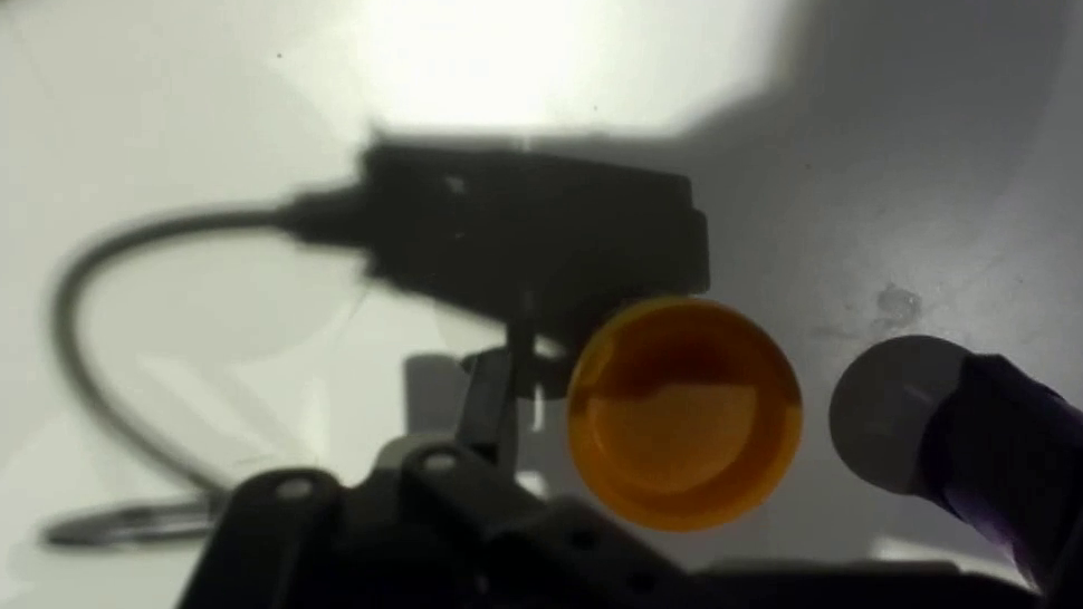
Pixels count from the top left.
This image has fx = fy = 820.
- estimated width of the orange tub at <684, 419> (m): 0.052
